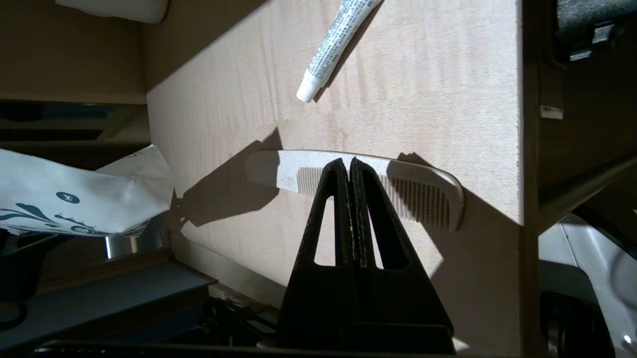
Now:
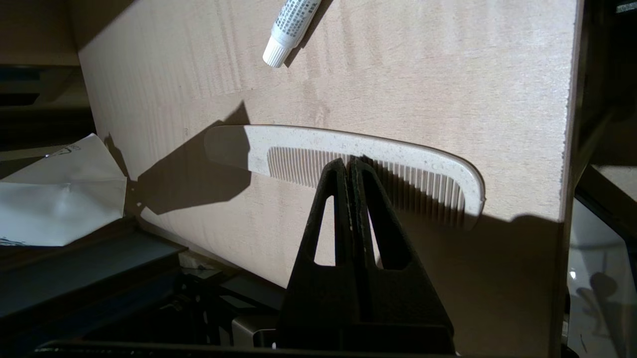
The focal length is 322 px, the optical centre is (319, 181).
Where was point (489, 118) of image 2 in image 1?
[464, 137]
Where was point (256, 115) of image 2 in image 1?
[289, 141]
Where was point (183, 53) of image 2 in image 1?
[234, 92]
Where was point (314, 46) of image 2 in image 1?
[336, 86]
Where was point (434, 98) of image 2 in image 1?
[424, 124]
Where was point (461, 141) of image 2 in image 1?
[445, 156]
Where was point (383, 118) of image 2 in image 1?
[387, 140]
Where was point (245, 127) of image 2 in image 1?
[279, 151]
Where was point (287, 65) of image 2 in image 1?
[316, 101]
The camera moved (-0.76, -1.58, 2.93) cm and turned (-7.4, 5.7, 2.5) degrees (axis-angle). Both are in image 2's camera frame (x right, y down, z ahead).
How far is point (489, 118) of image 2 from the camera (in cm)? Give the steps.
Match in image 1: (464, 137)
Lens distortion: small
Corrected for the turn = (464, 137) rotated by (7.4, -5.7, -2.5) degrees = (427, 91)
Shift in x = 427 - 489 = -62 px
Pixels from centre = 427 - 319 = 108 px
Depth = (focal length * move right - pixels from centre * move ahead) / shift = (322 * (-0.76) - 108 * 2.93) / (-62) = (-244.72 - 316.44) / (-62) = -561.16 / (-62) = 9.1 cm
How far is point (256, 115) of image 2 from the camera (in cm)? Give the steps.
Match in image 1: (289, 141)
Lens distortion: small
Corrected for the turn = (289, 141) rotated by (7.4, -5.7, -2.5) degrees = (252, 99)
Shift in y = 99 - 115 = -16 px
Pixels from centre = 99 - 181 = -82 px
Depth = (focal length * move down - pixels from centre * move ahead) / shift = (322 * (-1.58) - (-82) * 2.93) / (-16) = (-508.76 - (-240.26)) / (-16) = -268.5 / (-16) = 16.8 cm
